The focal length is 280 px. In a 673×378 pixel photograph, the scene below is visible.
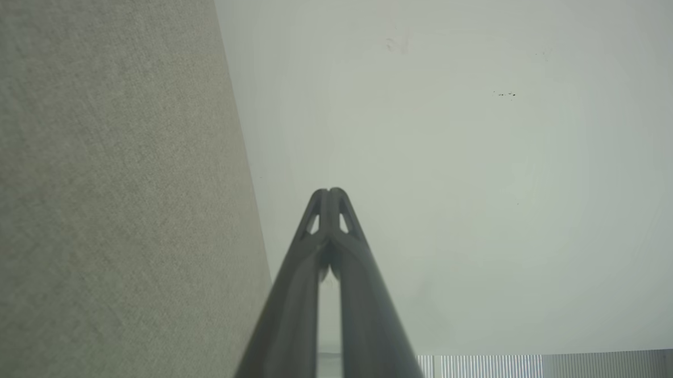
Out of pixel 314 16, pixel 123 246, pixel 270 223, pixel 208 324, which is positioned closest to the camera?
pixel 123 246

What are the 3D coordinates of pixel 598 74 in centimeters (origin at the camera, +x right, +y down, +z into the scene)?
(51.0, -22.3, 50.0)

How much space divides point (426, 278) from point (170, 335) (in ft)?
2.710

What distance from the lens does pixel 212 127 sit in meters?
0.284

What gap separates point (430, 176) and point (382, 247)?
0.894 feet

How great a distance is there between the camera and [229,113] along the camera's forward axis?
12.83 inches

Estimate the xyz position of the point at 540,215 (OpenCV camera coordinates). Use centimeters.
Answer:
(54.5, 7.1, 72.6)

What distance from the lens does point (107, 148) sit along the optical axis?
0.158 metres

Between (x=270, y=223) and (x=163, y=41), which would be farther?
(x=270, y=223)

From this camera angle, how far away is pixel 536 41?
1.562ft

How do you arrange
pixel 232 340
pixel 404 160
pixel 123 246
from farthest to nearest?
pixel 404 160 > pixel 232 340 > pixel 123 246

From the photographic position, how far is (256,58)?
51.5 cm

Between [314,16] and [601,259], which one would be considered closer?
[314,16]

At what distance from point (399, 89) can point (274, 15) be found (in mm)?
271

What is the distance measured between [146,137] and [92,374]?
148 mm

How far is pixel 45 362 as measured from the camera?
0.423ft

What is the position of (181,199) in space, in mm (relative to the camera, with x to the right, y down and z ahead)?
(-129, 9, 230)

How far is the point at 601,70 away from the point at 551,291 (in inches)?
27.16

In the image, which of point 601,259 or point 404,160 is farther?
point 601,259

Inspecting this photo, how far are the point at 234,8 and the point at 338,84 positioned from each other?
0.226 m

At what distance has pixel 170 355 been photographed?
0.223 meters

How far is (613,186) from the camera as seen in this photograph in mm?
666

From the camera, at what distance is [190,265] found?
24.5cm
